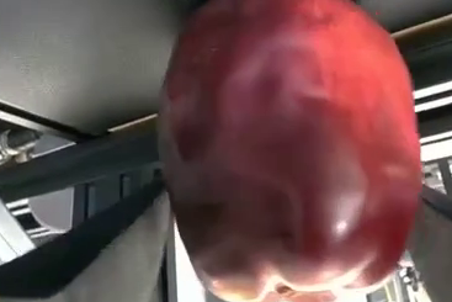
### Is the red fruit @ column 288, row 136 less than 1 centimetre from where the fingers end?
No.

